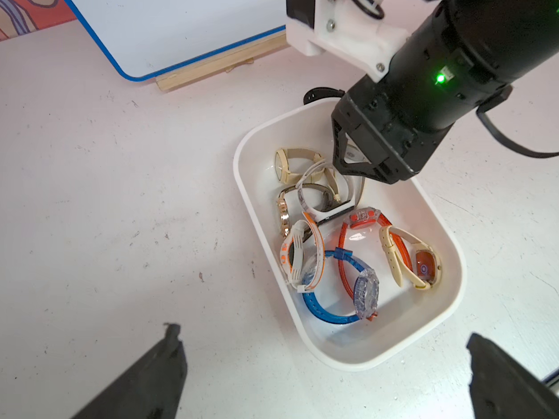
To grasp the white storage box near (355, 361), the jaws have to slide right.
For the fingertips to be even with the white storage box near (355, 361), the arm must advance 95 millimetres.
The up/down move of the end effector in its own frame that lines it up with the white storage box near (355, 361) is 140 millimetres down.
